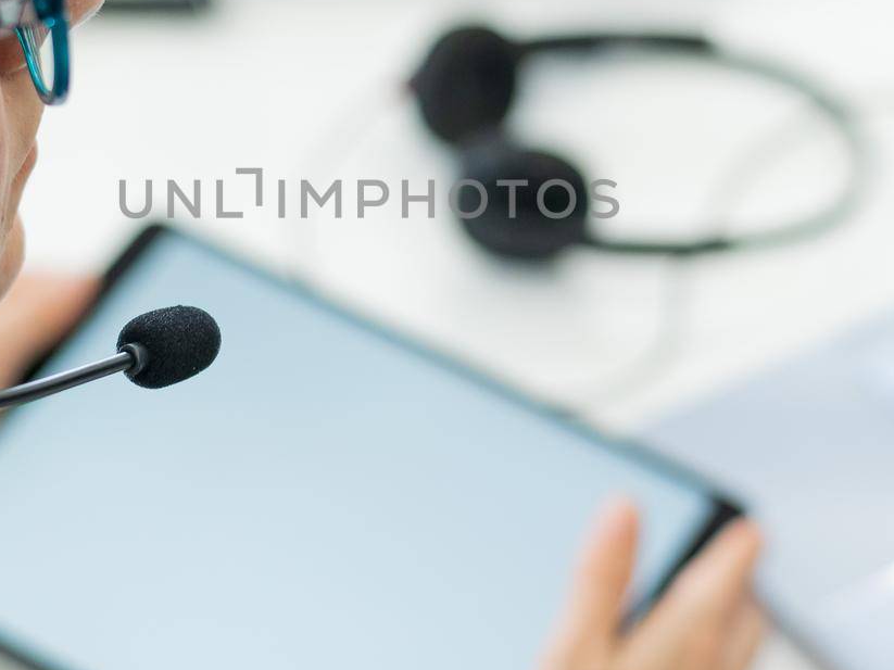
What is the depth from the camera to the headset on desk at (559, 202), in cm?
81.7
